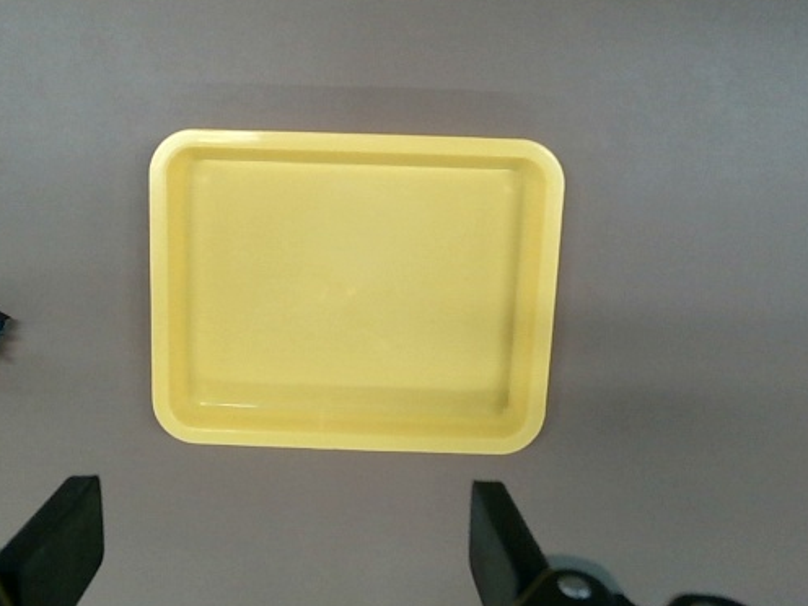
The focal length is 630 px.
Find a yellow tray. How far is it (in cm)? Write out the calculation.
Position in the image: (354, 285)
Edge pixels: (153, 284), (553, 298)
Span in the image = sqrt((553 - 153)^2 + (298 - 284)^2) = 400 px
Real span: about 33.6 cm
Depth = focal length * real span / span in the image = 630 * 33.6 / 400 = 52.9 cm
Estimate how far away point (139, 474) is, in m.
0.581
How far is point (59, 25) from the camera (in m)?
0.523
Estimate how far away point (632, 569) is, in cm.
58.2
